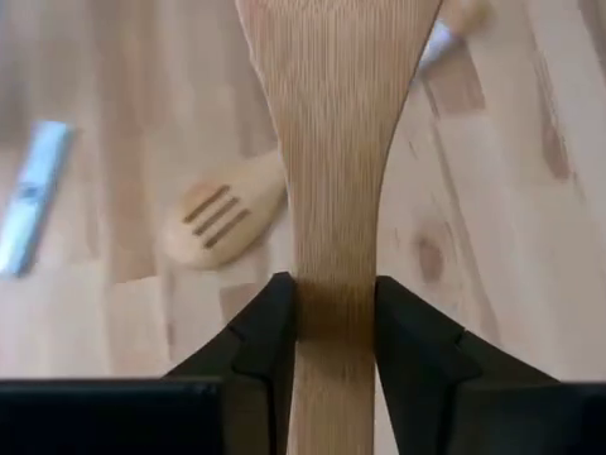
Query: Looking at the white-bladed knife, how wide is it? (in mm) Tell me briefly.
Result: 30 mm wide.
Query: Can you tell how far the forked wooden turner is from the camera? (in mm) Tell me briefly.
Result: 296 mm or so.
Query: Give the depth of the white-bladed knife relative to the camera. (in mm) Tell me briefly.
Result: Approximately 316 mm.
